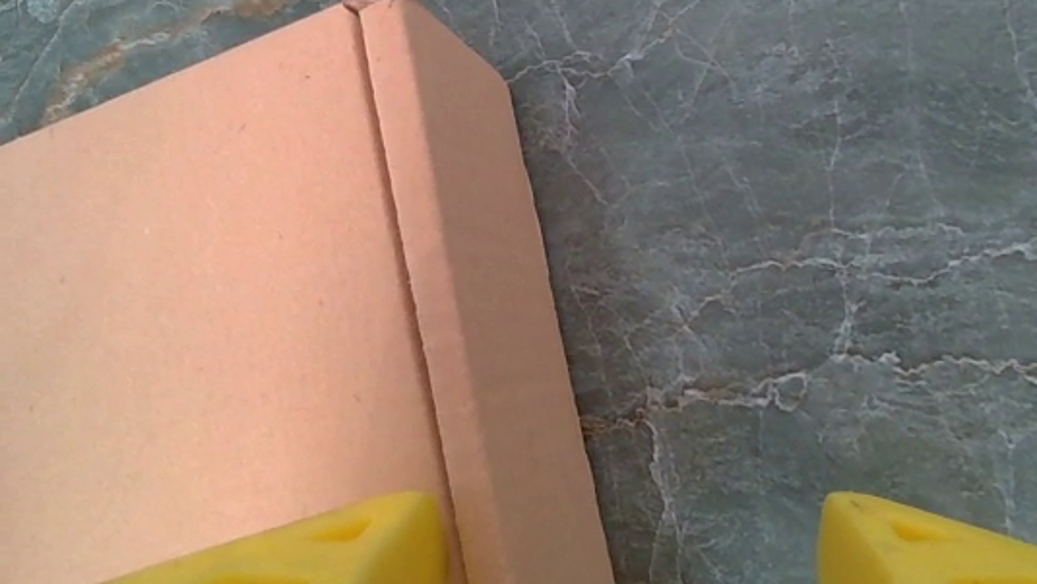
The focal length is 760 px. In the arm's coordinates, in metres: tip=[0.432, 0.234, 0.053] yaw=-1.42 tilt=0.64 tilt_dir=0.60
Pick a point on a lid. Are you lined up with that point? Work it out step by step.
Lid: pixel (194, 326)
Spot straight below the gripper: (695, 477)
Error right in the image ~ -0.061 m
Error up in the image ~ 0.024 m
Image right, in the arm's axes = (cos(yaw), sin(yaw)) = (cos(-1.42), sin(-1.42)) = (0.150, -0.989)
Image up, in the arm's axes = (-sin(yaw), cos(yaw)) = (0.989, 0.150)
Move = error right * image right + error up * image up = -0.061 * (0.150, -0.989) + 0.024 * (0.989, 0.150) = (0.015, 0.064) m
Target = tip + move = (0.432, 0.234) + (0.015, 0.064) = (0.447, 0.298) m
Distance to move = sqrt(0.015**2 + 0.064**2) = 0.066 m
Lined up (within 0.02 m)? 0.066 >= 0.02, so no
